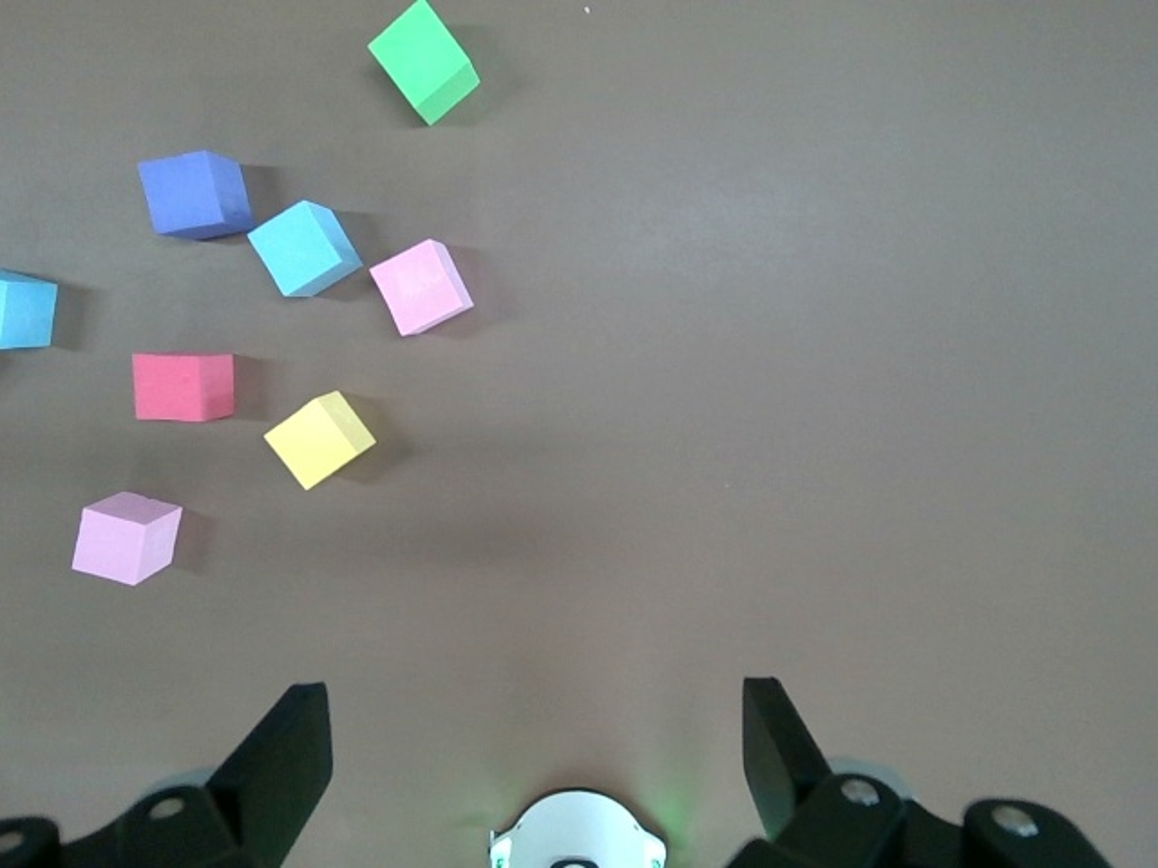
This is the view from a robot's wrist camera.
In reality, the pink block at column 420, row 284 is 67 mm wide.
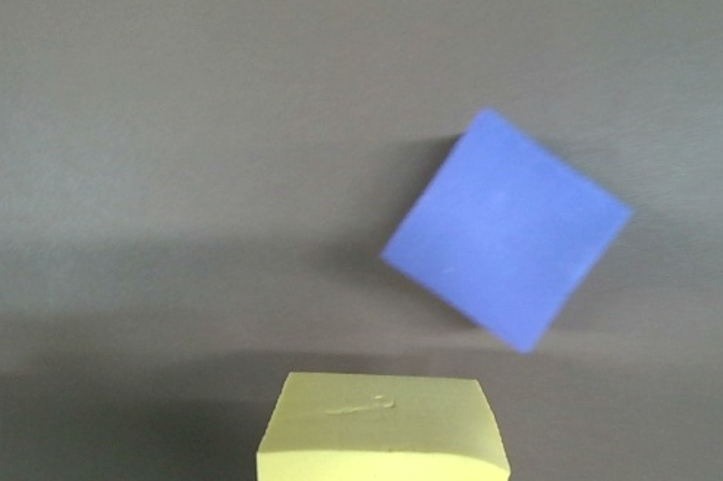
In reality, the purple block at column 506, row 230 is 60 mm wide.
